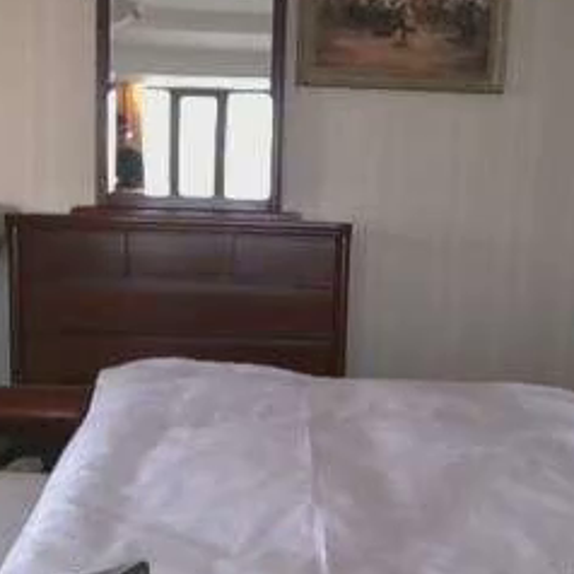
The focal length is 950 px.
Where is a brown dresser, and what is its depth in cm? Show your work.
Location: (114, 288)
Edges: (13, 296), (346, 296)
Apparent size = 346 - 13 = 333 px
True size ≈ 112.2 cm
Depth = focal length · true size / apparent size = 950 · 112.2 / 333 = 320.1 cm
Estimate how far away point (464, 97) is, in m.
3.652
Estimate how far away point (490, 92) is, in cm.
365.0
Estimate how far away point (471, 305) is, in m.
3.786
